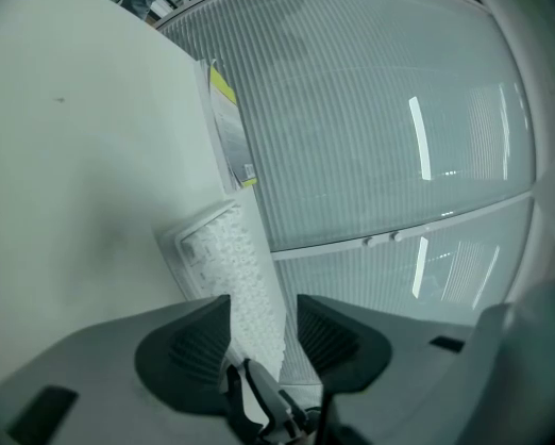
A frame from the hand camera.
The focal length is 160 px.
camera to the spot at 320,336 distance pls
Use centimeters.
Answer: It's about 7.4 cm away.
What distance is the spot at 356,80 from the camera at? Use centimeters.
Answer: Depth: 30.9 cm.
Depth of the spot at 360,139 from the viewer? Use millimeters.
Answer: That's 364 mm.
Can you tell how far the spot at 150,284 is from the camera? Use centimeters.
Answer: Roughly 9.2 cm from the viewpoint.
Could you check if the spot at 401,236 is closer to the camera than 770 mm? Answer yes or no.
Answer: Yes
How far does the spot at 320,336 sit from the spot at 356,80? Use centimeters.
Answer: The distance is about 52.2 cm.
